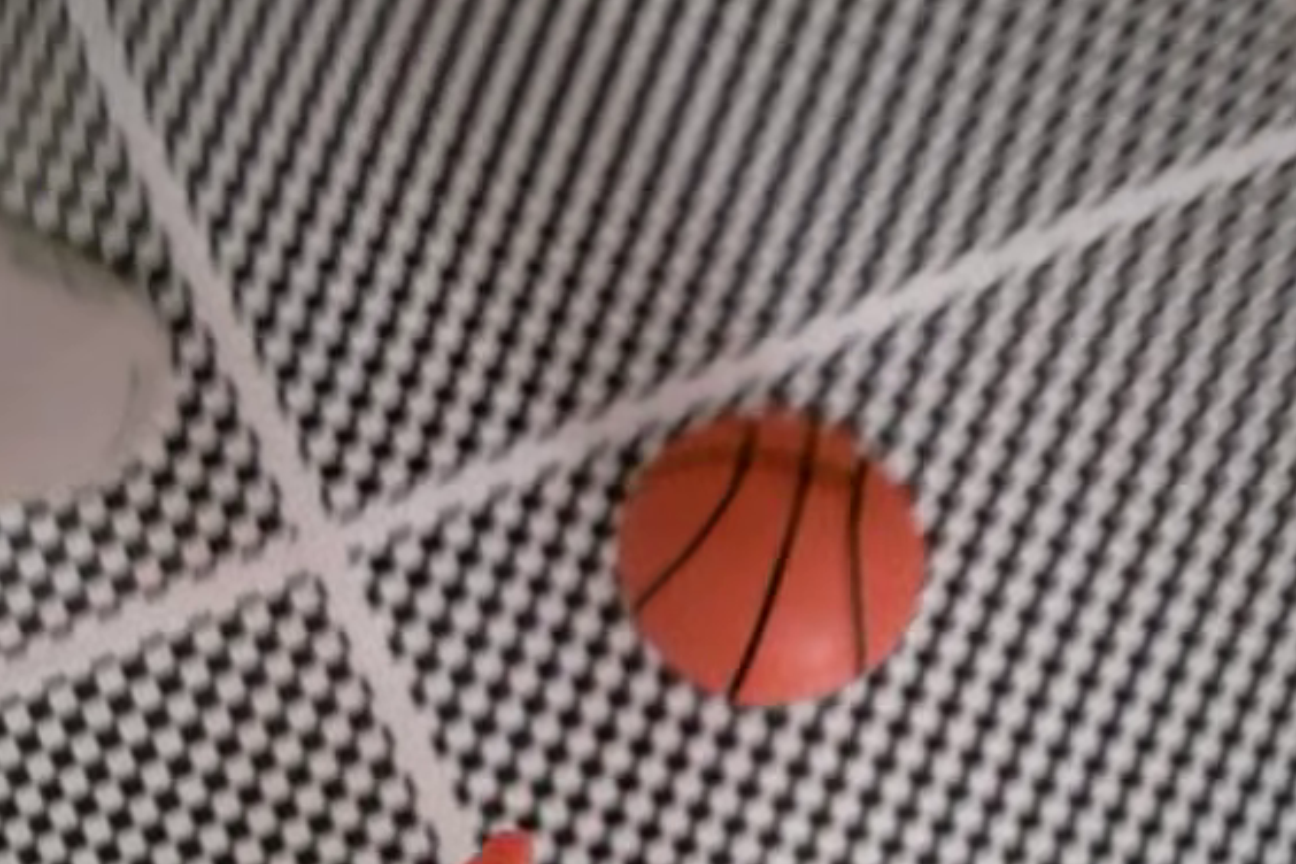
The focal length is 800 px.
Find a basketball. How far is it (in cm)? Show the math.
Pixel: (770, 541)
Endpoints: (664, 450), (873, 667)
Size in pixels = sqrt((873 - 664)^2 + (667 - 450)^2) = 301 px
Actual size: about 5.4 cm
Depth = focal length * actual size / size in pixels = 800 * 5.4 / 301 = 14.4 cm
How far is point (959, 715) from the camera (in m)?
0.194
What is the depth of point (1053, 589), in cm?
19.4
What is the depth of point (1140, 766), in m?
0.196
